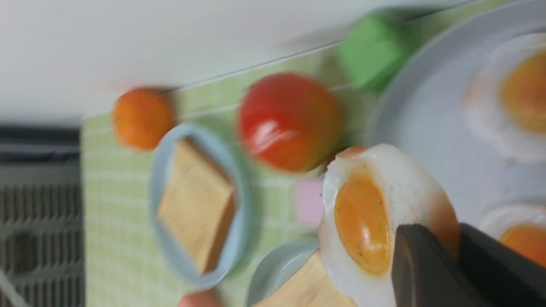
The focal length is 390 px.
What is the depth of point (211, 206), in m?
0.41
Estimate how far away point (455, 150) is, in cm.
24.0
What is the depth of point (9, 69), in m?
0.37
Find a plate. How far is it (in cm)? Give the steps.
Position in the image: (186, 130)
Edge pixels: (198, 289), (203, 127)
Apparent size = √((203 − 198)² + (289 − 127)²) = 162 px
True size ≈ 18.3 cm
Depth = focal length × true size / apparent size = 390 × 18.3 / 162 = 44.1 cm
